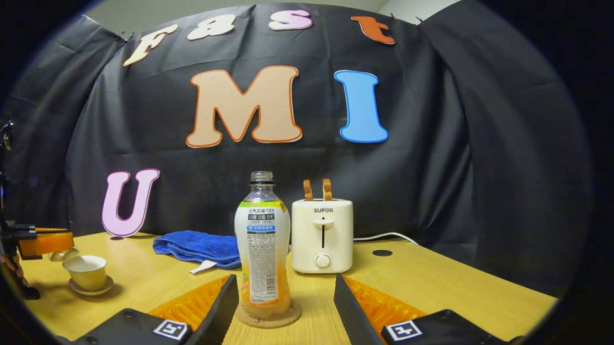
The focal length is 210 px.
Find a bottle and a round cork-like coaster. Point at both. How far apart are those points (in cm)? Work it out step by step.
Bottle: pixel (261, 217), depth ≈ 21.7 cm
Round cork-like coaster: pixel (286, 319), depth ≈ 23.5 cm
Gap in the image plane ≈ 17.1 cm
Depth gap = 23.5 - 21.7 = 1.8 cm
Total distance = √(gap in the image plane² + depth gap²) = √(17.1² + 1.8²) = 17.2 cm
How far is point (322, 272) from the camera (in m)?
0.398
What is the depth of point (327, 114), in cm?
62.3
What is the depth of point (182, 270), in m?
0.395
